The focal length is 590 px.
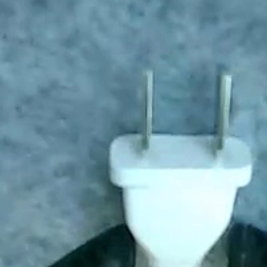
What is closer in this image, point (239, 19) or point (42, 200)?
point (239, 19)

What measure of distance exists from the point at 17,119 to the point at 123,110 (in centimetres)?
2.0

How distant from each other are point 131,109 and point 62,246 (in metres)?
0.034

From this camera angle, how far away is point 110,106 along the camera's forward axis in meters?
0.108

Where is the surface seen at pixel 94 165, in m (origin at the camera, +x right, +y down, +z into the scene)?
(-0.007, 0.006, 0.114)

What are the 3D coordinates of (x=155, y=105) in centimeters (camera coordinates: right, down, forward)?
(0.4, -0.5, 10.7)

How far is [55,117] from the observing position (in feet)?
0.361

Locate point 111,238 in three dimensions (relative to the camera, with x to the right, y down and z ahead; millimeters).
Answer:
(-4, 20, 113)

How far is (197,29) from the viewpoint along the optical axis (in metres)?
0.100

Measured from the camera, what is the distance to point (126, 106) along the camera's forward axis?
0.108 metres

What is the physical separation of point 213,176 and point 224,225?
11mm

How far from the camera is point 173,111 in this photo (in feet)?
0.352

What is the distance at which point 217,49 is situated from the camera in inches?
3.99

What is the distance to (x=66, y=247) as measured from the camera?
0.123m

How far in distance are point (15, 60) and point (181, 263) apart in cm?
4.7

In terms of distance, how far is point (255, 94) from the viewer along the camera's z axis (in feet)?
0.342

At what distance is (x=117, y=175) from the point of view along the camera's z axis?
101 mm

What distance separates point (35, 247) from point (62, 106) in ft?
0.108

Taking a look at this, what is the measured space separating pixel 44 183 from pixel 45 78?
0.022 metres
